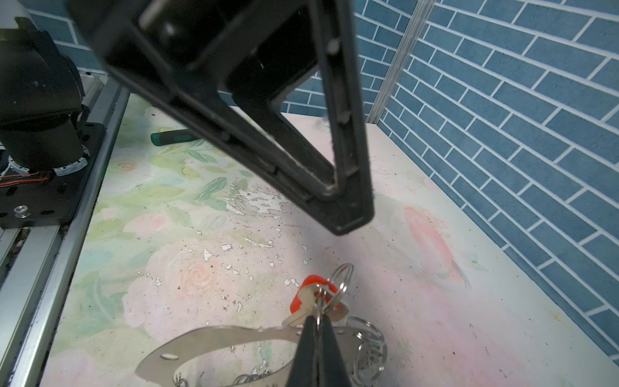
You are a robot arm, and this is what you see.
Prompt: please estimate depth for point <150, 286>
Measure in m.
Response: 0.236 m

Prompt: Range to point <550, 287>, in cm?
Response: 44.1 cm

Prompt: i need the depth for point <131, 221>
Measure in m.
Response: 0.278 m

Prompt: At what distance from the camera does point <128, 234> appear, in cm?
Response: 26.6 cm

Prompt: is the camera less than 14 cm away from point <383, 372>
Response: no

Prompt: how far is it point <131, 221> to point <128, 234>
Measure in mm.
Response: 20 mm

